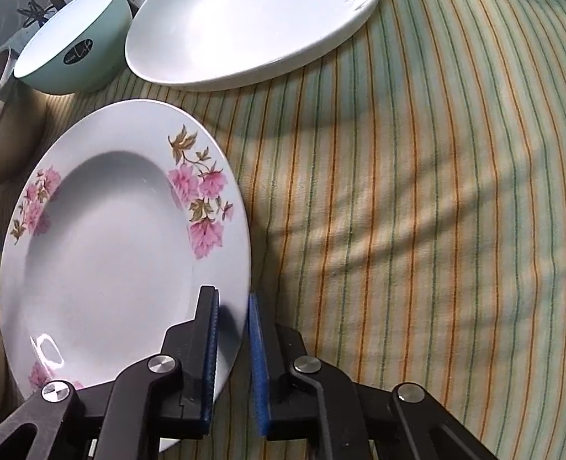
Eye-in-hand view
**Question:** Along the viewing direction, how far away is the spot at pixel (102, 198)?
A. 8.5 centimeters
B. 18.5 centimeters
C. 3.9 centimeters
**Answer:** B

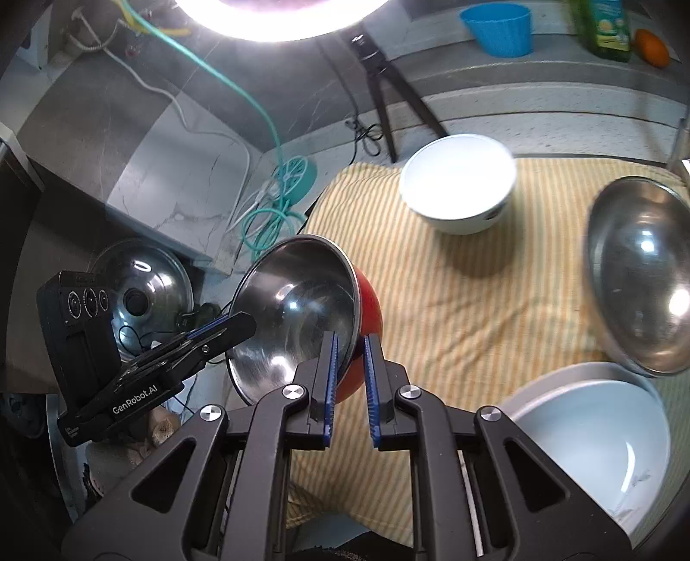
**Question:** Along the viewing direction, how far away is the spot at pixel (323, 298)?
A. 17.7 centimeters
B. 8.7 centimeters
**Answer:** A

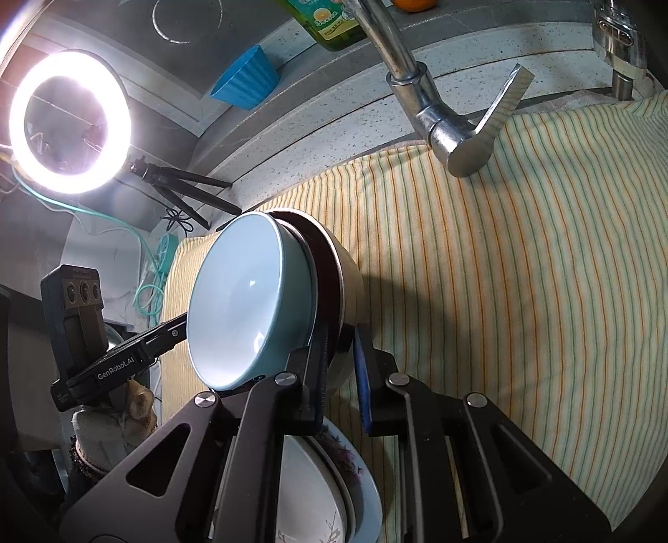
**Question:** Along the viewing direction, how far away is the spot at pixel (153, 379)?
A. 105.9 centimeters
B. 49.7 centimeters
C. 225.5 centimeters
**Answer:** B

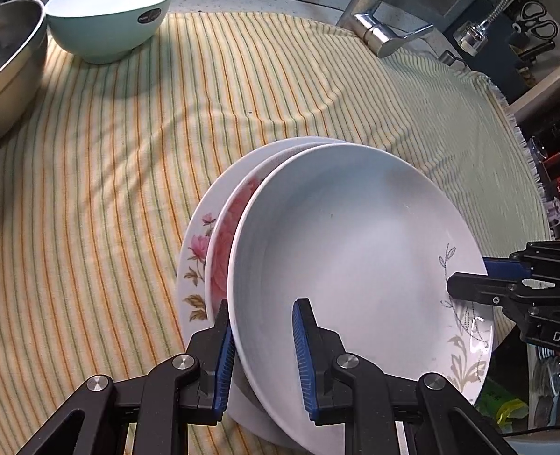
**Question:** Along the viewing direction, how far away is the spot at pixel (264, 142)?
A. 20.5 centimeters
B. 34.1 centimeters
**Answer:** A

